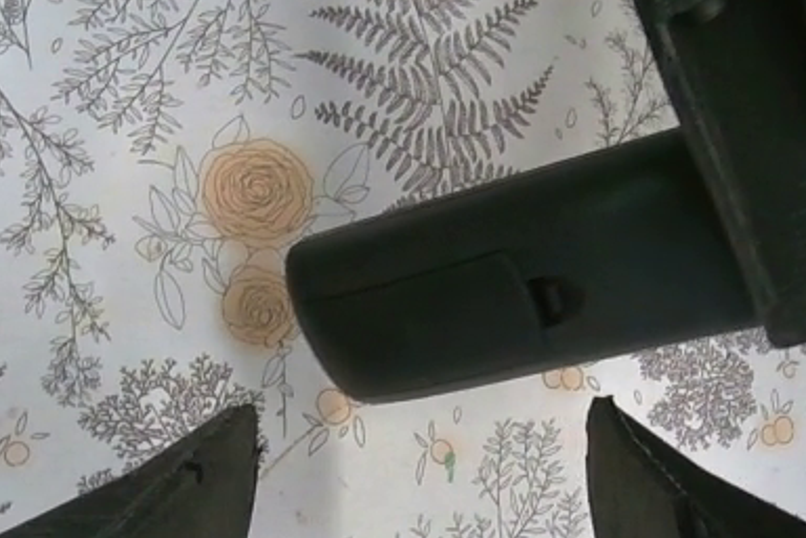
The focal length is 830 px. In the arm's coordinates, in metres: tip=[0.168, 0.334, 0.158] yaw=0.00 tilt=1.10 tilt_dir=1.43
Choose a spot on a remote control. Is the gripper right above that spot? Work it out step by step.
Remote control: pixel (492, 299)
Where the gripper would land: (311, 453)
Error right in the image ≈ 0.020 m
Error up in the image ≈ 0.029 m
Image right, in the arm's axes = (cos(yaw), sin(yaw)) = (cos(0.00), sin(0.00)) = (1.000, 0.000)
Image up, in the arm's axes = (-sin(yaw), cos(yaw)) = (0.000, 1.000)
Move = error right × image right + error up × image up = 0.020 × (1.000, 0.000) + 0.029 × (0.000, 1.000) = (0.020, 0.029) m
Goal = tip + move = (0.168, 0.334) + (0.020, 0.029) = (0.188, 0.363) m
Distance to move = √(0.020² + 0.029²) = 0.035 m
Lined up (within 0.02 m)? 0.035 ≥ 0.02, so no
